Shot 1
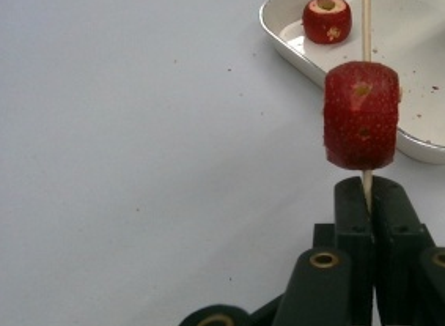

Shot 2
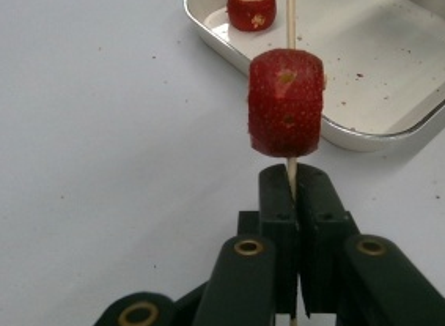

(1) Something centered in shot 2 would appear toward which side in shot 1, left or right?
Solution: right
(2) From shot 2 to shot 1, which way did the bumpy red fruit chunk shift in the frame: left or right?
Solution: right
